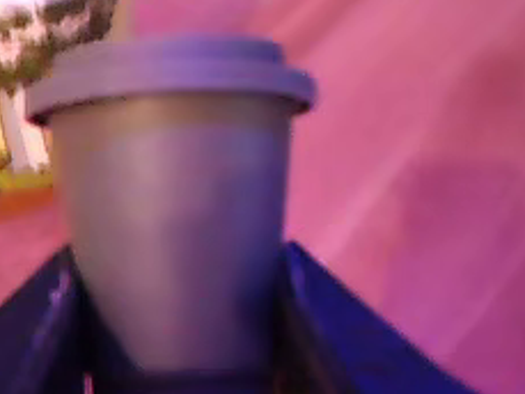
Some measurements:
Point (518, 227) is 0 millimetres above the table.
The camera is 241 millimetres above the table.
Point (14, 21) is 71 millimetres above the table.
